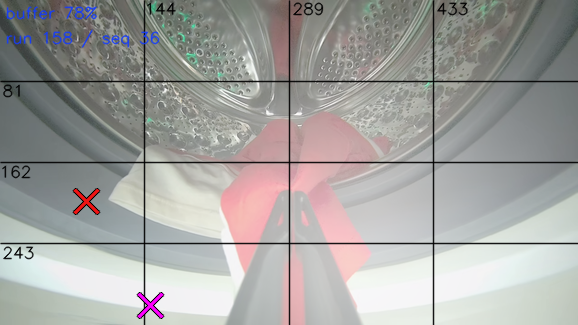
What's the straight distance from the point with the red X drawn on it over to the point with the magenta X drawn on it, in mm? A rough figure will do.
123
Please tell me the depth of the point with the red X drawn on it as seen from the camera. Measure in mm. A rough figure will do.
136
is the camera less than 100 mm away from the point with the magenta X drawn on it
nope
